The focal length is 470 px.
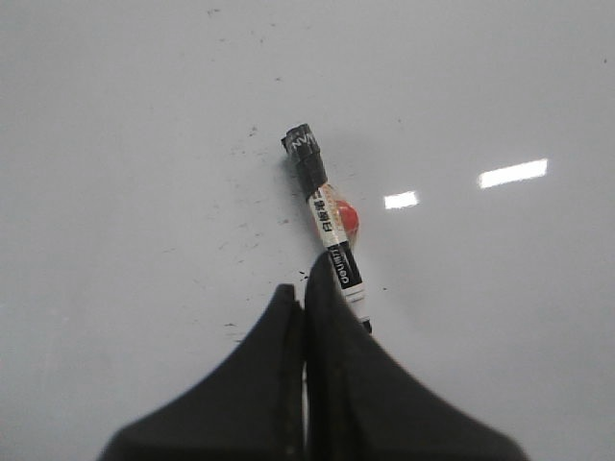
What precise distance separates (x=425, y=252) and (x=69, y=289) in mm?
253

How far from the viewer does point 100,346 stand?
0.336 metres

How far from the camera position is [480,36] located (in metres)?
0.321

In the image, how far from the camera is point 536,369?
11.54 inches

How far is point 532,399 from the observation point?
292 millimetres

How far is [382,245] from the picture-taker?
0.316m

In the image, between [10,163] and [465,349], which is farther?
[10,163]

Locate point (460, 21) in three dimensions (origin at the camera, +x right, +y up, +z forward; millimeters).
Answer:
(104, 128, 324)

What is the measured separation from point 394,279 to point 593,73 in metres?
0.186

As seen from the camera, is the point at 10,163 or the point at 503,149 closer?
the point at 503,149

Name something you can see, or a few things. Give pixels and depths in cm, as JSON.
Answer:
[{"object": "marker", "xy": [328, 221], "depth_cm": 30.0}]

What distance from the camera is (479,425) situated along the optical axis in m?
0.064

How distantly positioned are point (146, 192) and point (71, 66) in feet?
0.374

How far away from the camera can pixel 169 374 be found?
327 mm

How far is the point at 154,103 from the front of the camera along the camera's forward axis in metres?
0.347

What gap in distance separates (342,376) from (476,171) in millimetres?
263

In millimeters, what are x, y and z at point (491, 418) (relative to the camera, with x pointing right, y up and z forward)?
(114, -130, 295)

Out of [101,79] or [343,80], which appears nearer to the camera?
[343,80]
